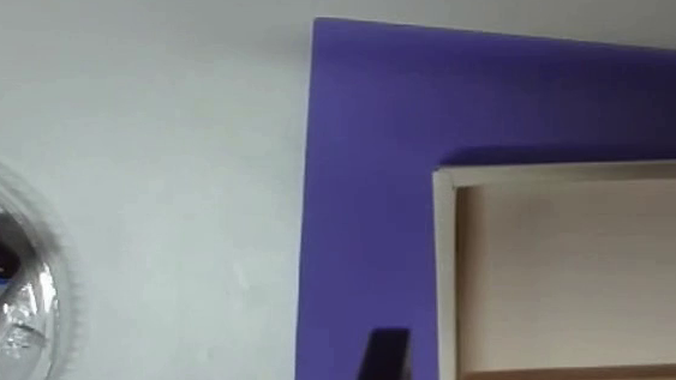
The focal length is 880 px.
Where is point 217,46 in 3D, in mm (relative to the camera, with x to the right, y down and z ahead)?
(-42, -51, 336)

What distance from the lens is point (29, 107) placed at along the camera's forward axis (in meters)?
0.345

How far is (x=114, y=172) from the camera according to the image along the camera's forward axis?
0.344 metres

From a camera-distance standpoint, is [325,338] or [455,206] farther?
[325,338]

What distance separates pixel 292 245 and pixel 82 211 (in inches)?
3.04

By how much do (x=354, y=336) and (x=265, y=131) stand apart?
8.5 cm

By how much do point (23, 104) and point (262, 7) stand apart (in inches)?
3.66

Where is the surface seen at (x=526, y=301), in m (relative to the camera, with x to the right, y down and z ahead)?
(0.073, 0.043, 0.332)

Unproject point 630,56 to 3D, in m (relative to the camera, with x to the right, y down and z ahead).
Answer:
(0.109, -0.050, 0.322)

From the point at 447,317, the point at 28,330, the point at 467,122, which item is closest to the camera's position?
the point at 447,317

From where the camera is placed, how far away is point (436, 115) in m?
0.331

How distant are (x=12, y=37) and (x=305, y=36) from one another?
0.337ft

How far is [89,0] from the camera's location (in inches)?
13.34

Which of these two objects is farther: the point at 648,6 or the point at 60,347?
the point at 60,347

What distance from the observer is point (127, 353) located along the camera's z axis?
1.152 ft

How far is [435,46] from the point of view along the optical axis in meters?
0.329

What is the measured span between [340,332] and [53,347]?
0.108 m

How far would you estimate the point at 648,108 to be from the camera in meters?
0.323

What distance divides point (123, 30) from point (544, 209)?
16.6 cm

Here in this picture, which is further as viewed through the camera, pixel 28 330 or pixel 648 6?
pixel 28 330

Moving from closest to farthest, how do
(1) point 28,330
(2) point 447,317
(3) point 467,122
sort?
(2) point 447,317, (3) point 467,122, (1) point 28,330

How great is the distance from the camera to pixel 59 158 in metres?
0.346

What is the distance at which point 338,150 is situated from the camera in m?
0.336
